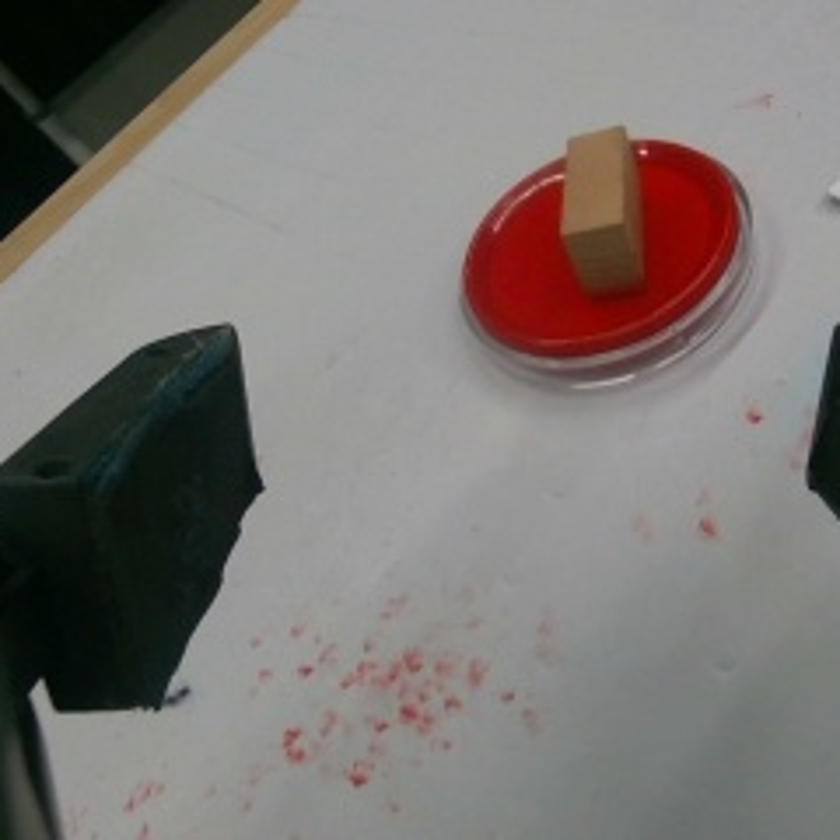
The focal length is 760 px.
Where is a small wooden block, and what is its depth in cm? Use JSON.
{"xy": [603, 201], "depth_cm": 17.5}
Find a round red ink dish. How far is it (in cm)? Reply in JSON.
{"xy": [572, 341], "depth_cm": 18.6}
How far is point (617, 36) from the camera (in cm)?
27.8
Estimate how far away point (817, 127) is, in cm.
21.4
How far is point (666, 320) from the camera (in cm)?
18.1
